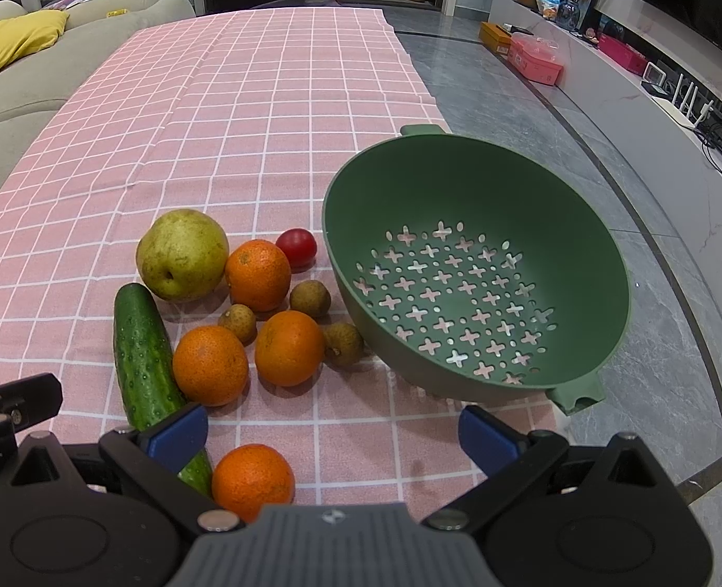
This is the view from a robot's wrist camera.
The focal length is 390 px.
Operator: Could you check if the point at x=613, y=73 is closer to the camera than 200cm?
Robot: Yes.
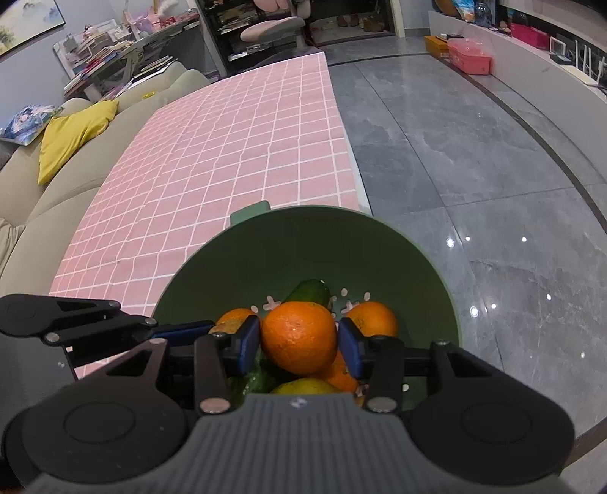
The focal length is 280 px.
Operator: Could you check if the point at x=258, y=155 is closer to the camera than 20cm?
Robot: No.
